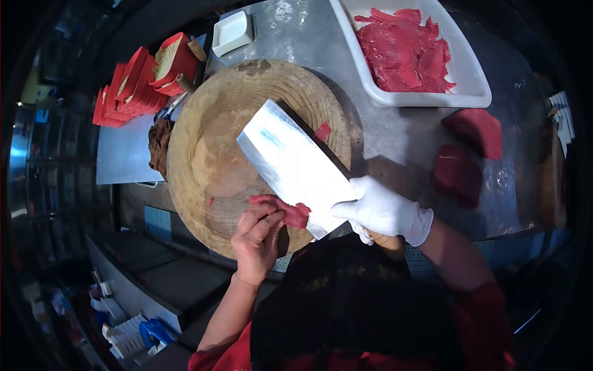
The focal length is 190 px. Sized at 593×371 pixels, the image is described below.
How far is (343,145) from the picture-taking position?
0.294 m

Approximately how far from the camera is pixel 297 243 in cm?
31.8

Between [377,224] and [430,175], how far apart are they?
0.247m

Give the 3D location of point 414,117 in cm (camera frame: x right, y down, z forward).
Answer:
(29.0, -16.2, 35.2)

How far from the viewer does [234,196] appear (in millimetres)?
346

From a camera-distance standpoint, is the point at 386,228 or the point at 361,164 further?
the point at 361,164

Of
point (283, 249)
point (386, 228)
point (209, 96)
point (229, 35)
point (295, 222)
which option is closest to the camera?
point (386, 228)

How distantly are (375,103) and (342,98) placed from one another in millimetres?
78

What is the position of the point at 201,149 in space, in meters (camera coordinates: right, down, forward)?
(-0.185, -0.078, 0.363)

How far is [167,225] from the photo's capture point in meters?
1.497

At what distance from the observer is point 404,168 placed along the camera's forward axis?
36.6 cm

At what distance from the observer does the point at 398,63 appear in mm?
288

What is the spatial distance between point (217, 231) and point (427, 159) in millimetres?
481

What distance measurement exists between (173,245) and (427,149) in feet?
6.248

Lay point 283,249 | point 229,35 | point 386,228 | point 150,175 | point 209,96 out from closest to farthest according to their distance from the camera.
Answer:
1. point 386,228
2. point 283,249
3. point 209,96
4. point 229,35
5. point 150,175

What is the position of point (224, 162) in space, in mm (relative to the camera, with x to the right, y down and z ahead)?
(-125, -46, 348)

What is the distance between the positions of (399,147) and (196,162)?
0.443 meters

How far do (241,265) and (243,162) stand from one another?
7.06 inches

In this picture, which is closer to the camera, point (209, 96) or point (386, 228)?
point (386, 228)

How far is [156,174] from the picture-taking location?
1.737ft

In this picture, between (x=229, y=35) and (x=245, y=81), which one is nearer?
(x=245, y=81)

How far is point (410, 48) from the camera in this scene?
0.846ft

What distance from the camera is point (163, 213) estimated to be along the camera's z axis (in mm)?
1508
